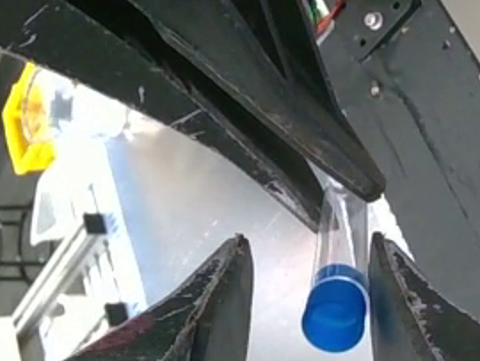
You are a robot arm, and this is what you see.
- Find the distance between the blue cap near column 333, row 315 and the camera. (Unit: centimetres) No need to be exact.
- 14 cm
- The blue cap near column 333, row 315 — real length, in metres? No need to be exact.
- 0.02 m
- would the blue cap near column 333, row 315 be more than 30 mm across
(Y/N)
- N
